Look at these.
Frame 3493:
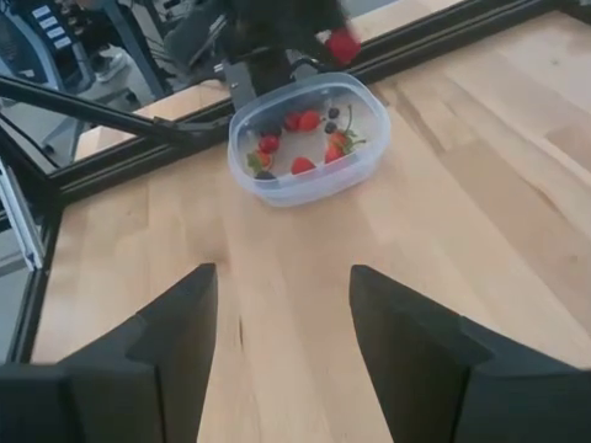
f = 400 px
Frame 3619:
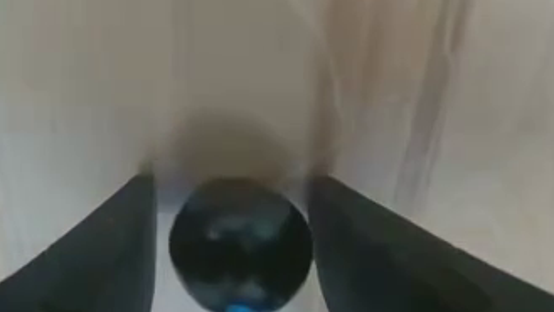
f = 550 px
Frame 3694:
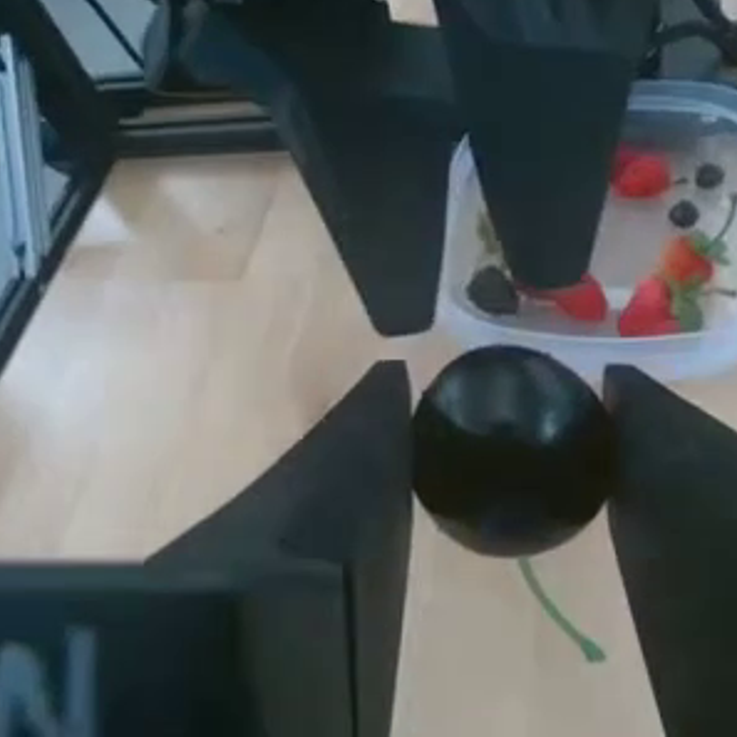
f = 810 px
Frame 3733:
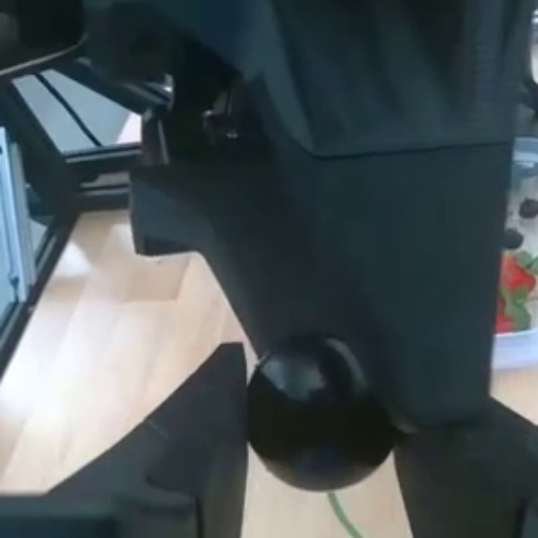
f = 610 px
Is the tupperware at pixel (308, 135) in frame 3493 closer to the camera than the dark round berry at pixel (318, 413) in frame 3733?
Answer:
No.
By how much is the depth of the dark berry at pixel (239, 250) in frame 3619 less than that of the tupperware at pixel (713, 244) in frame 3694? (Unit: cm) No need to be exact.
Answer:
32 cm.
